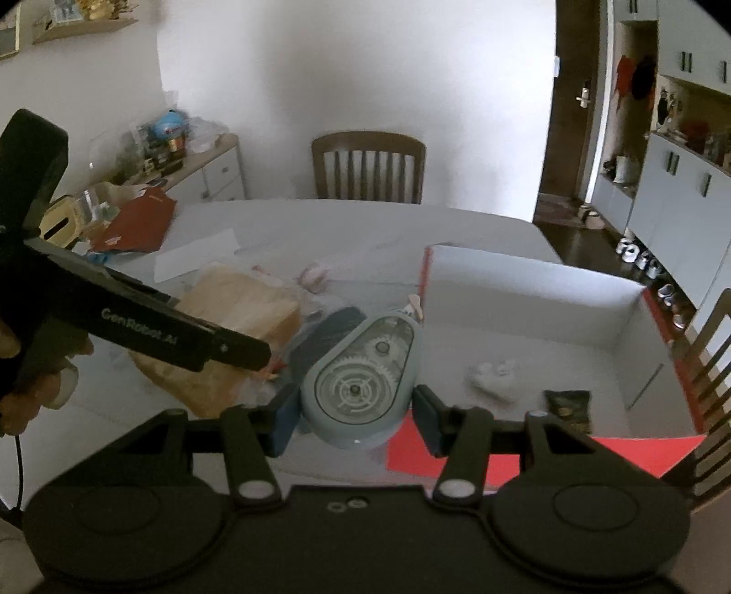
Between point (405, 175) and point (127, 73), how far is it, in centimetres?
122.0 cm

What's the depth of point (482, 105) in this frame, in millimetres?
1056 mm

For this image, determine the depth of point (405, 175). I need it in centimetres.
123.5 cm

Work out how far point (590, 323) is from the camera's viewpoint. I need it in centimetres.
35.0 cm

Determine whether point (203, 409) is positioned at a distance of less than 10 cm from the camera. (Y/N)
N

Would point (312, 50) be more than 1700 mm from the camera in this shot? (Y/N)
N

